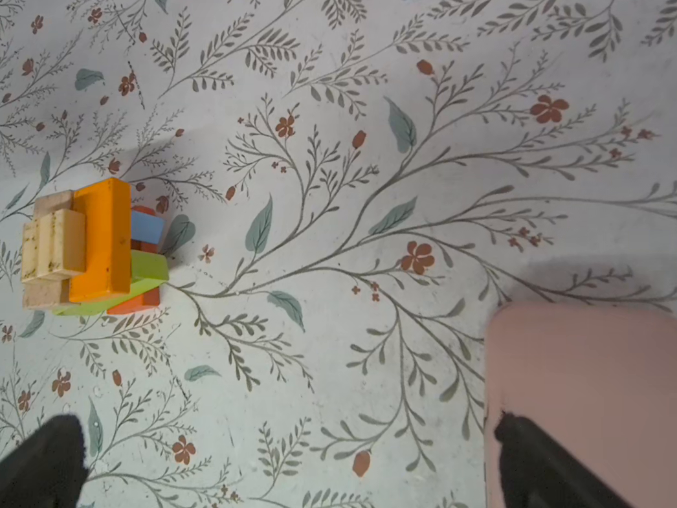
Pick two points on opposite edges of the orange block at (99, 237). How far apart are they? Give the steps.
True size ≈ 5.8 cm
Endpoints: (99, 182), (99, 298)
Apparent size = 298 − 182 = 116 px
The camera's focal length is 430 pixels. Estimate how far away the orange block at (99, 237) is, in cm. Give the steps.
Distance from the camera = focal length × true size / apparent size = 430 × 5.8 / 116 = 21.5 cm
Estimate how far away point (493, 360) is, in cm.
17.0
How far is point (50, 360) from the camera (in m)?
0.298
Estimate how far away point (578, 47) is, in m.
0.208
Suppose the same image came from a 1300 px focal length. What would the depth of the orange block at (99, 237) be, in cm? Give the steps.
Distance from the camera = focal length × true size / apparent size = 1300 × 5.8 / 116 = 65.0 cm
